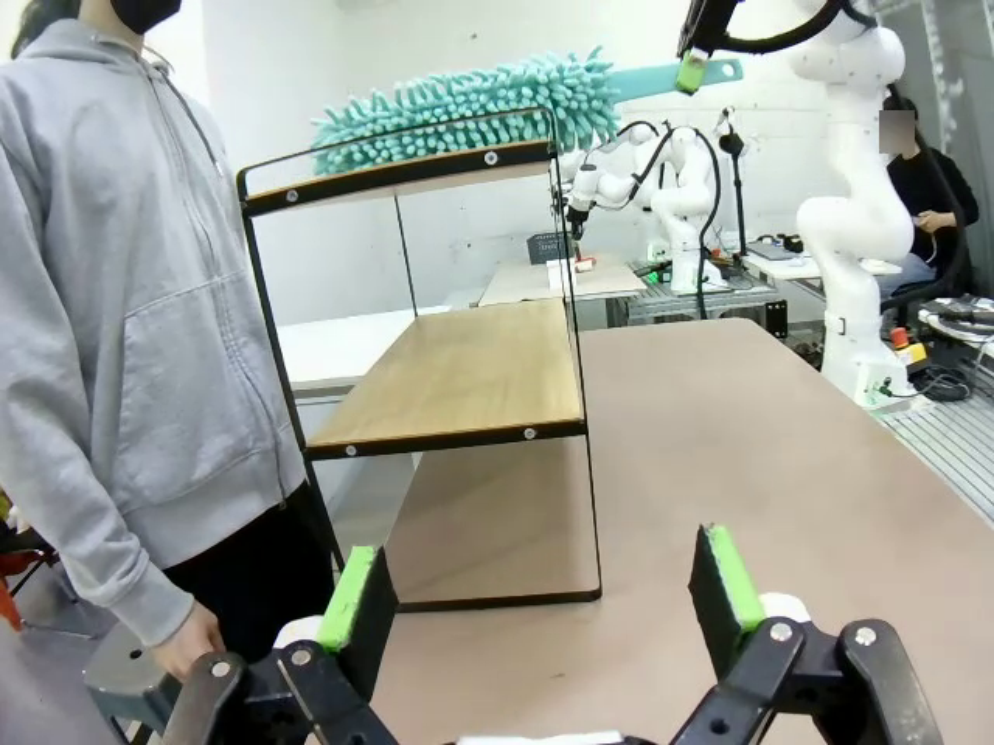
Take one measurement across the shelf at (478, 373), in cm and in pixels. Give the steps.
Real size ~ 19.6 cm
Endpoints: (355, 387), (577, 362)
Size in pixels = sqrt((577 - 355)**2 + (387 - 362)**2) = 223 px
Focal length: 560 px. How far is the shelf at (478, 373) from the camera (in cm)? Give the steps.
Distance = focal length * real size / size in pixels = 560 * 19.6 / 223 = 49.2 cm
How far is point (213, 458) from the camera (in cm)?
53.1
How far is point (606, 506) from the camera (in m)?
0.549
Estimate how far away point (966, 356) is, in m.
0.928
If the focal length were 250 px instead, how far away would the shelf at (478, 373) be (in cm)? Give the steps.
Distance = focal length * real size / size in pixels = 250 * 19.6 / 223 = 22.0 cm
